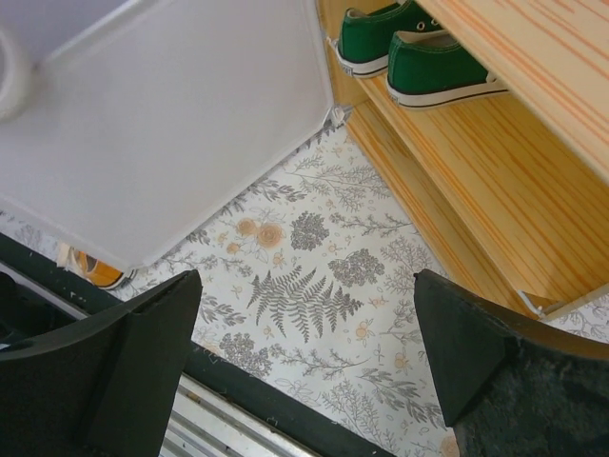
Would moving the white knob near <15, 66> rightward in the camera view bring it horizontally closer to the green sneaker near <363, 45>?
yes
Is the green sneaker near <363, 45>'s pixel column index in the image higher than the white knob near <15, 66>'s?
yes
